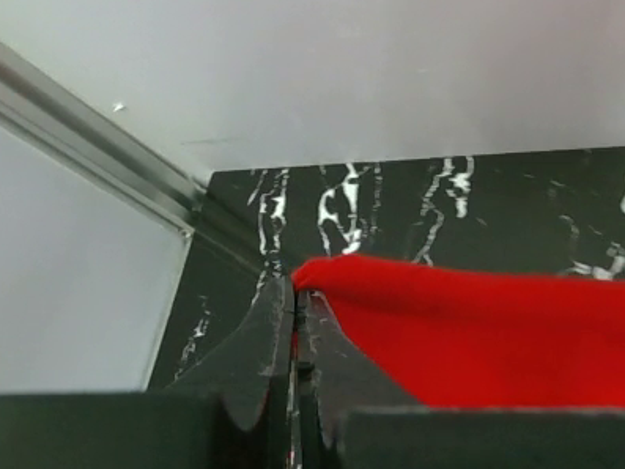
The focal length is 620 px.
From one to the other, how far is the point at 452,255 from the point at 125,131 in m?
0.220

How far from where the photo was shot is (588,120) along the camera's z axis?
0.281 meters

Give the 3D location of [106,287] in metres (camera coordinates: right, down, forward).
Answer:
(-0.136, 0.035, 0.402)

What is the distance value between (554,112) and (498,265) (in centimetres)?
7.6

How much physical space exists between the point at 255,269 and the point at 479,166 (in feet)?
0.474

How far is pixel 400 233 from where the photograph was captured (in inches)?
13.17

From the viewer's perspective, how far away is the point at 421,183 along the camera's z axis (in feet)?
1.121

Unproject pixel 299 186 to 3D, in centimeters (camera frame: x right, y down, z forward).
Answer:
(-0.8, -3.0, 38.5)

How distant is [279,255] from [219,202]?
7.1cm

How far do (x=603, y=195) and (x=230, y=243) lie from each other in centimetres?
21.8

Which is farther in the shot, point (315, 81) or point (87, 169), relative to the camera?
point (87, 169)

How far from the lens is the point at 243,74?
0.996 feet

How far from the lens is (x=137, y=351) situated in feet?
1.314

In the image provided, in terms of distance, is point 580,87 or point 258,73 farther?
point 258,73

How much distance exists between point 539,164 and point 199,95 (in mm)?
183

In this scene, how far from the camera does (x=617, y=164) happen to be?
0.291 metres

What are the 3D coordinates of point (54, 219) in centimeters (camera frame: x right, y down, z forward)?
(-15.6, -0.9, 36.9)

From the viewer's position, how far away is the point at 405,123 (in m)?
0.316

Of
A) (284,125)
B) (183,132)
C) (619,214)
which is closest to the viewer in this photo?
(619,214)

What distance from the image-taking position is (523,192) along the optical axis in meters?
0.309

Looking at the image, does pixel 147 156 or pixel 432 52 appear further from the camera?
pixel 147 156

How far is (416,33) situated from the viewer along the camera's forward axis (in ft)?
0.818

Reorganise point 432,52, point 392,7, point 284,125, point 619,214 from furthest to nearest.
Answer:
point 284,125 > point 619,214 > point 432,52 > point 392,7
